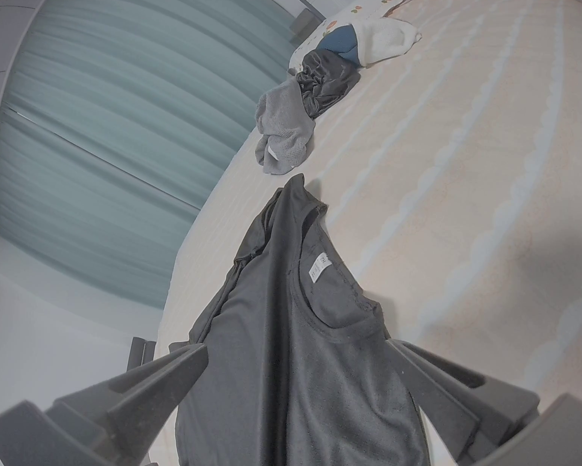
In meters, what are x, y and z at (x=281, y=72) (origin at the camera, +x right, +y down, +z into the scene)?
(-0.072, -1.185, 1.211)

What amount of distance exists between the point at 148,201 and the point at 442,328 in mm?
1909

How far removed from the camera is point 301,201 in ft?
0.834

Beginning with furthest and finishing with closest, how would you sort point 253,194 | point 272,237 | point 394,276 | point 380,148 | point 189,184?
1. point 189,184
2. point 253,194
3. point 272,237
4. point 380,148
5. point 394,276

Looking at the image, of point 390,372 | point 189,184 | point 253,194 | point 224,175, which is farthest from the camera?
point 189,184

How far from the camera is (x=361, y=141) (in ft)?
0.831

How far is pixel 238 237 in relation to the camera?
438 mm

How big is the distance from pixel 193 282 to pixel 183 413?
405 mm

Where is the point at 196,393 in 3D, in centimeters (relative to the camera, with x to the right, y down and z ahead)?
(-18.5, 30.9, 28.2)

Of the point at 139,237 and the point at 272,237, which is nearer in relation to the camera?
the point at 272,237

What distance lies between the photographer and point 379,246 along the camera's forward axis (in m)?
0.166

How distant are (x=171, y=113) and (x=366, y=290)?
1645 millimetres

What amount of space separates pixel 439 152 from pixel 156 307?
115.66 inches

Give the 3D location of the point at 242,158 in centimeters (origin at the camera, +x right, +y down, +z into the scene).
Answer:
(-23.7, -36.7, 91.6)

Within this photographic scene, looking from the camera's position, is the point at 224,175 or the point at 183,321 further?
the point at 224,175

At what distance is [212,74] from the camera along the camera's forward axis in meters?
1.099

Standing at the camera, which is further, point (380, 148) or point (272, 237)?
point (272, 237)

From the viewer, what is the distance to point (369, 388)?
0.110 metres

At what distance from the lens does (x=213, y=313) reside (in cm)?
35.4

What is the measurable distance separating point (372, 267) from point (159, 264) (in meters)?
2.214

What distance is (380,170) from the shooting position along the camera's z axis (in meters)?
0.204

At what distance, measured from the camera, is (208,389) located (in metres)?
0.261

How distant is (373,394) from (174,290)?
41.12 inches
